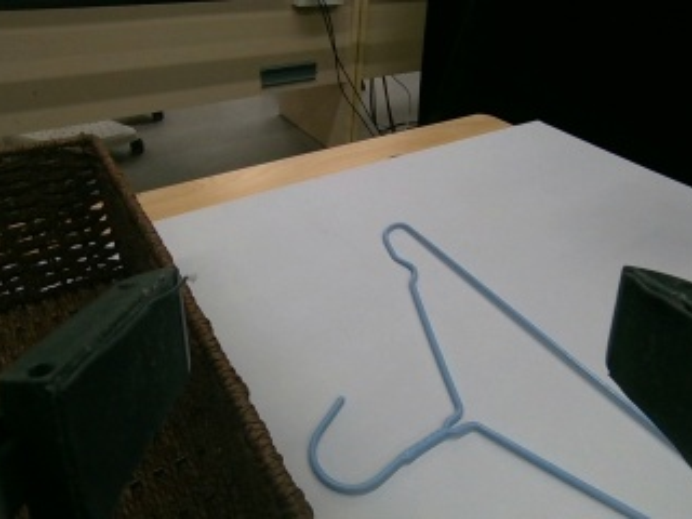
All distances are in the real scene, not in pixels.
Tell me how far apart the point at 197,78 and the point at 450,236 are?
48.56 inches

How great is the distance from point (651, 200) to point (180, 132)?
183.6 centimetres

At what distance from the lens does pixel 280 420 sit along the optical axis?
0.948 ft

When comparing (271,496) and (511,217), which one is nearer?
(271,496)

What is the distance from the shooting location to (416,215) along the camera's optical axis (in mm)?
484

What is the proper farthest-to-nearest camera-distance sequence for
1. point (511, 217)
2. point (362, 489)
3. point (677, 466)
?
point (511, 217), point (677, 466), point (362, 489)

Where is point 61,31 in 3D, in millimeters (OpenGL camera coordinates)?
(-704, 565, -1156)

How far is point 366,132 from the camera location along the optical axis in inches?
73.07

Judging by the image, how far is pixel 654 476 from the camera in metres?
0.272

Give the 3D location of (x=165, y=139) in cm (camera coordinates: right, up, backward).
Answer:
(-73.7, 49.0, -191.3)

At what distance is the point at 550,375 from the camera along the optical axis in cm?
32.8

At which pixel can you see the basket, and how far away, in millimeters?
[20,249], 329 millimeters

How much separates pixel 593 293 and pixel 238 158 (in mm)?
1600

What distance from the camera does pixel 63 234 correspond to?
0.341 m

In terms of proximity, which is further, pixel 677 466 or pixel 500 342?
pixel 500 342

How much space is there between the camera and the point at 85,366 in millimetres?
60

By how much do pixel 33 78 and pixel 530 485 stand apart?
1406 mm

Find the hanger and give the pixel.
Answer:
(440,357)

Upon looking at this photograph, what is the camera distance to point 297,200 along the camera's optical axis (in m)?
0.494
